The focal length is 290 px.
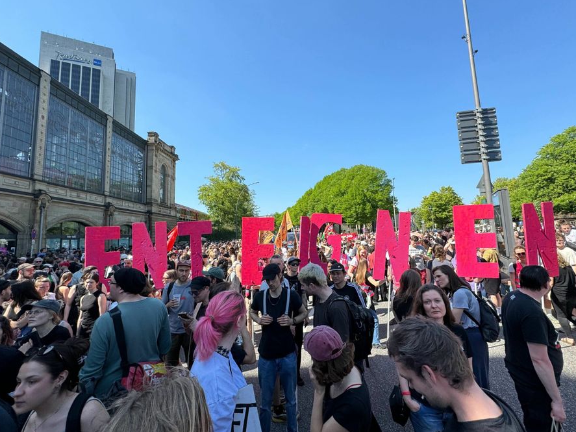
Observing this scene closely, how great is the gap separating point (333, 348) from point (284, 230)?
9.32 metres

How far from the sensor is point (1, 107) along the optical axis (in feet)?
77.6

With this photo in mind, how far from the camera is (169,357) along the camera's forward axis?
4.19 m

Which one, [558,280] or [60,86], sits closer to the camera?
[558,280]

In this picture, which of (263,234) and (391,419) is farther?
(263,234)

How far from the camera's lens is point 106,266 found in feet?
21.7

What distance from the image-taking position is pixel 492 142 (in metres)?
7.80

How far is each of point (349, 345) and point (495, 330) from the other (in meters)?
2.19

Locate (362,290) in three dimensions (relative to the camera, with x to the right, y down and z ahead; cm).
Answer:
(184, 181, 705)

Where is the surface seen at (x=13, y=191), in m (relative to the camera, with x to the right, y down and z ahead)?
(-23.03, -2.10, 24.20)

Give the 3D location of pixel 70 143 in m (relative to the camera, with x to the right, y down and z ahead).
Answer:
(-24.09, -8.03, 31.69)

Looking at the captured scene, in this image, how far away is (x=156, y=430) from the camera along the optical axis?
872mm

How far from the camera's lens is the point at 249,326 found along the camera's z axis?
20.7 ft

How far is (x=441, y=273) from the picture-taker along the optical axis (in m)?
3.39

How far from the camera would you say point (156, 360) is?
8.69 ft

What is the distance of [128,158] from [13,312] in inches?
1807

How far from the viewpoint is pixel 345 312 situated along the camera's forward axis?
9.26 feet

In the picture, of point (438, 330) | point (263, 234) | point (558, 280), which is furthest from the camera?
point (263, 234)

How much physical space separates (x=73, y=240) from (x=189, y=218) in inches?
1561

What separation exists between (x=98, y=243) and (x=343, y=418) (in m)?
6.28

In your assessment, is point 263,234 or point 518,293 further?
point 263,234

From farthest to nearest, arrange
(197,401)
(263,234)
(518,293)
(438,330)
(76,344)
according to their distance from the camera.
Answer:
(263,234) → (518,293) → (76,344) → (438,330) → (197,401)

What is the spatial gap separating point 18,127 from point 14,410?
33.8 m
